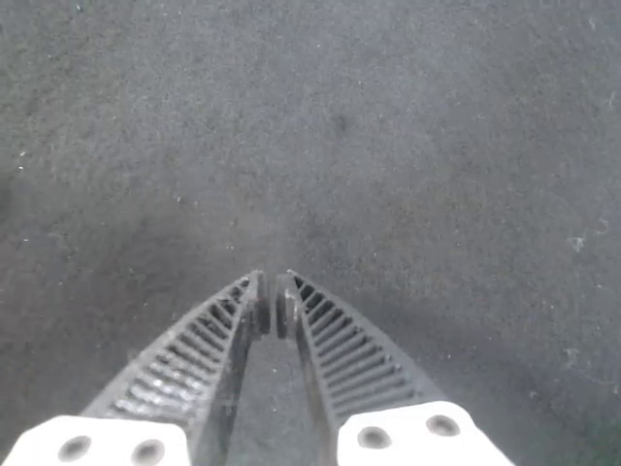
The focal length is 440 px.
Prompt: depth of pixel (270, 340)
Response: 15.2 centimetres

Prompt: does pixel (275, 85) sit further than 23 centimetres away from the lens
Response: no

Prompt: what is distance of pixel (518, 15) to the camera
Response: 16.9 centimetres

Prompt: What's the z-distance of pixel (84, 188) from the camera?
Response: 17.6 centimetres

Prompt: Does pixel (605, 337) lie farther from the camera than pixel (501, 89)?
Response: no

